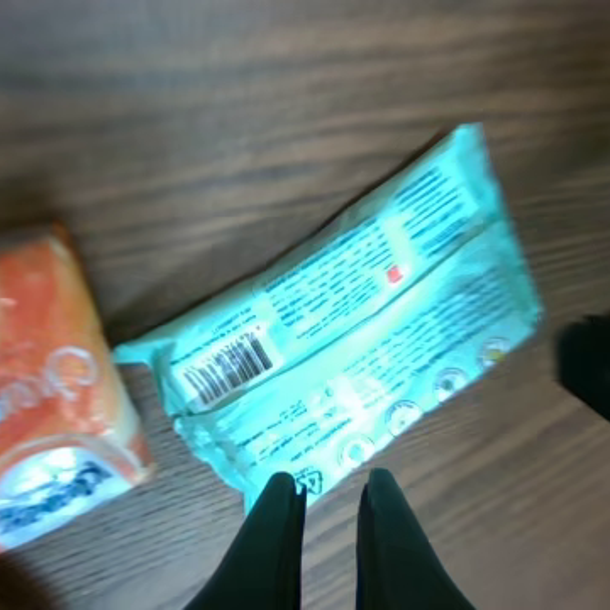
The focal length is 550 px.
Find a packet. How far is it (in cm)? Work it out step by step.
Pixel: (332, 348)
Opposite edges: (187, 442), (511, 232)
Apparent span = sqrt((511 - 187)**2 + (442 - 232)**2) = 386 px
Physical span ~ 12.5 cm
Distance from the camera = focal length * physical span / apparent span = 550 * 12.5 / 386 = 17.8 cm
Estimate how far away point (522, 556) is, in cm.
25.8
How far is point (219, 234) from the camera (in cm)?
17.0
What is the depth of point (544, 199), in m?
0.210
